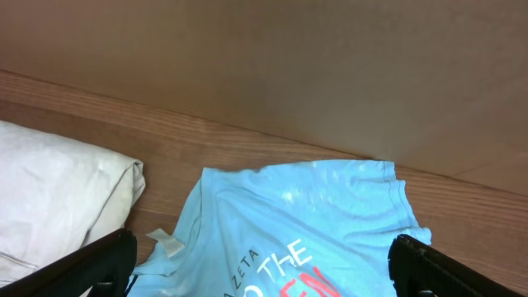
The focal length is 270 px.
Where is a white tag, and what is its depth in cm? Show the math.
Location: (171, 243)
Edges: (155, 230), (177, 252)
Size in the image = √((177 − 155)² + (252 − 230)²) = 31 px
True size ≈ 4.6 cm
Depth = focal length × true size ÷ size in the image = 270 × 4.6 ÷ 31 = 40.1 cm
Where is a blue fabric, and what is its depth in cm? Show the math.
Location: (289, 227)
Edges: (176, 228), (421, 228)
Size in the image = 421 − 176 = 245 px
True size ≈ 38.2 cm
Depth = focal length × true size ÷ size in the image = 270 × 38.2 ÷ 245 = 42.1 cm
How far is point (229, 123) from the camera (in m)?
0.452
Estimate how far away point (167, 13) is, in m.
0.243
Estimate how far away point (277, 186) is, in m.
0.420
